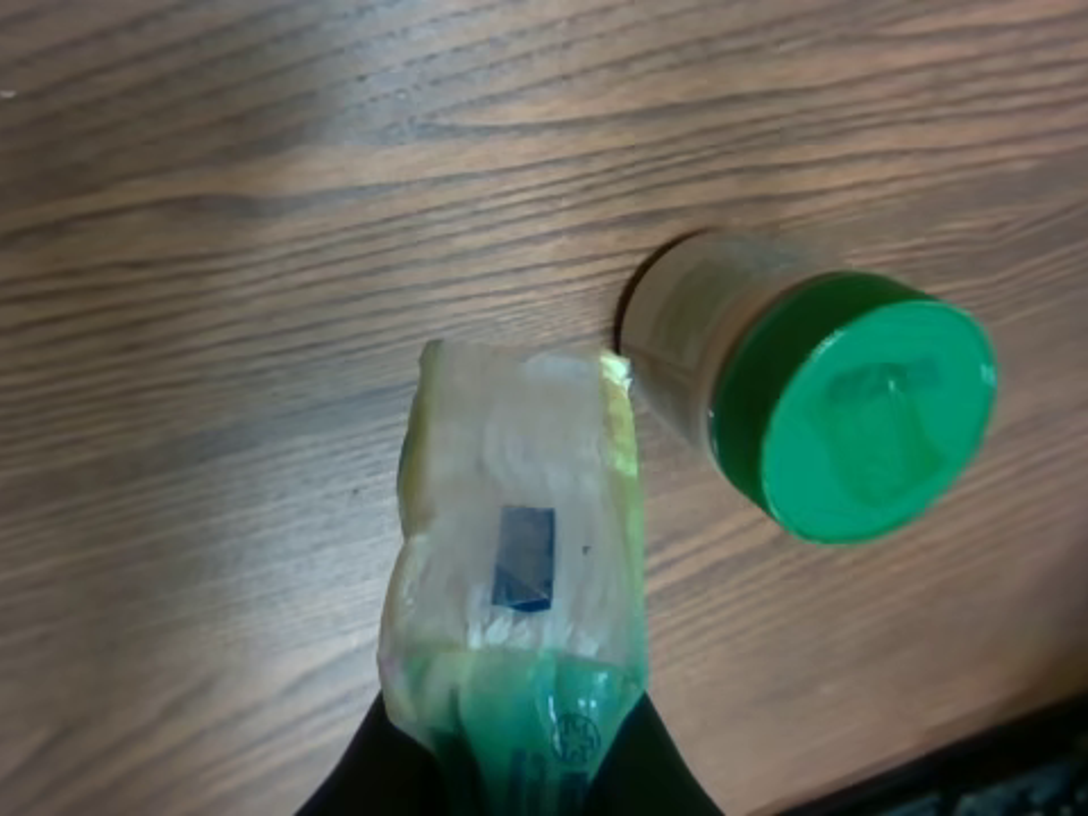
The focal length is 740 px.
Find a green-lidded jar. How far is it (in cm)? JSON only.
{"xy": [810, 366], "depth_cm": 16.4}
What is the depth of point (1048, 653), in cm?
39.3
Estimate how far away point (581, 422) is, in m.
0.086
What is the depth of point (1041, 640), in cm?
38.6
